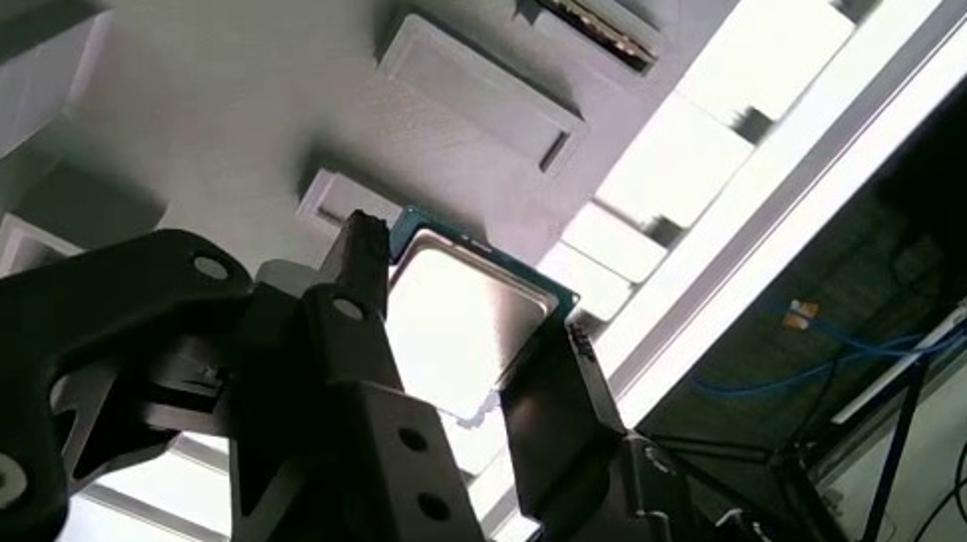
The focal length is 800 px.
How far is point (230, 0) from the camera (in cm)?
20.7
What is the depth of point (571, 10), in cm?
18.6
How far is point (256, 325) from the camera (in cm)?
11.2
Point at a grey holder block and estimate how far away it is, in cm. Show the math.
Pixel: (425, 56)
Edge pixels: (393, 39), (573, 150)
Apparent size = √((573 − 393)² + (150 − 39)²) = 211 px
Physical size ≈ 5.8 cm
Distance = focal length × physical size ÷ apparent size = 800 × 5.8 ÷ 211 = 22.0 cm
